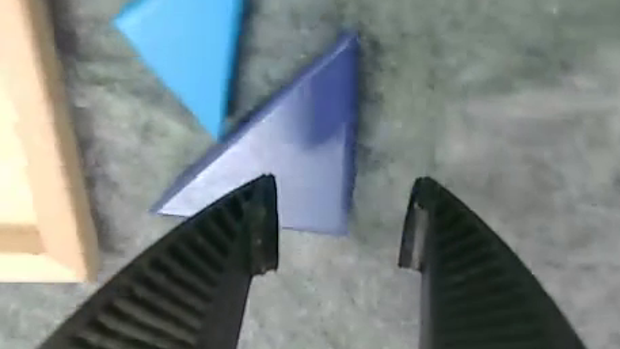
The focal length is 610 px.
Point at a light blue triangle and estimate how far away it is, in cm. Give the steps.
Location: (183, 22)
Endpoints: (121, 11), (239, 31)
Span in pixels = sqrt((239 - 121)^2 + (31 - 11)^2) = 120 px
Real span ≈ 2.4 cm
Depth = focal length * real span / span in pixels = 610 * 2.4 / 120 = 12.2 cm
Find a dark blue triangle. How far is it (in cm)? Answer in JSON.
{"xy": [301, 137], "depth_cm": 13.3}
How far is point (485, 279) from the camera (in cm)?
9.8
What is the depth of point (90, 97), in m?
0.139
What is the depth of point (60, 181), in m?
0.143
